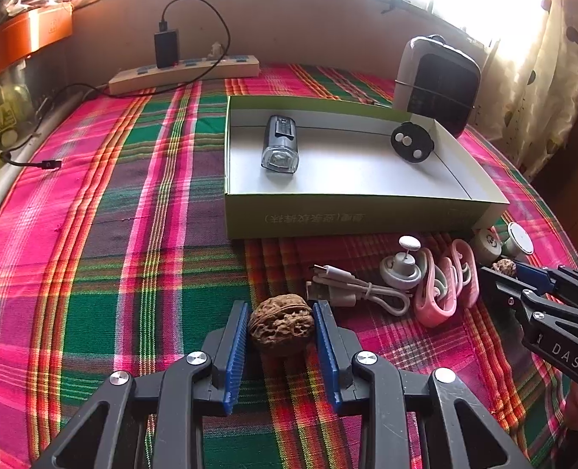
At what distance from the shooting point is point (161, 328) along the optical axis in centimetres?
11.3

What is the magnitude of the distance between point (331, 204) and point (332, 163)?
0.290 ft

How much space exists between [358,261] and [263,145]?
0.430ft

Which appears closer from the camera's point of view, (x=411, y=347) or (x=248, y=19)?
(x=411, y=347)

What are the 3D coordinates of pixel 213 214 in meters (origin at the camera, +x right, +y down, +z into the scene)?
(-0.049, -0.013, 0.165)

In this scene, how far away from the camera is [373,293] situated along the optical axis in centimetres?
13.5

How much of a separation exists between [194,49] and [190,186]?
40.2 centimetres

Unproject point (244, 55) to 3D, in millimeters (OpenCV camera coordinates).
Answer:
(-78, -325, 388)

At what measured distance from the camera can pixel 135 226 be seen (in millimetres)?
151

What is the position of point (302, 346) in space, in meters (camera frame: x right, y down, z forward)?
(0.006, 0.047, 0.104)

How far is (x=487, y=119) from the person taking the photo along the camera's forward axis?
0.56 metres

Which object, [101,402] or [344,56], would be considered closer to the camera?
[101,402]

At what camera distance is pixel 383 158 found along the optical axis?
237 mm

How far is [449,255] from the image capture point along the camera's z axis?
15.1cm

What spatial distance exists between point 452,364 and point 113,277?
0.20 meters

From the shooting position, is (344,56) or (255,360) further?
(344,56)

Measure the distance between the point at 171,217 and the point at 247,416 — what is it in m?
0.13

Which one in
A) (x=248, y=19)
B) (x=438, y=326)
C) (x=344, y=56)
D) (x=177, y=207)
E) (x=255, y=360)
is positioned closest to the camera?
(x=255, y=360)

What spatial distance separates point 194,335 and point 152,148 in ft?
0.59

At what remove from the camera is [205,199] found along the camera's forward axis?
0.17 metres

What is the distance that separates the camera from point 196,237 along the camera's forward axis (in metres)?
0.15

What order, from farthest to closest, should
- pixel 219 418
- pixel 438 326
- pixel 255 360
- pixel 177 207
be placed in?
pixel 177 207
pixel 438 326
pixel 255 360
pixel 219 418

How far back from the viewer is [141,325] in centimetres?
11.2
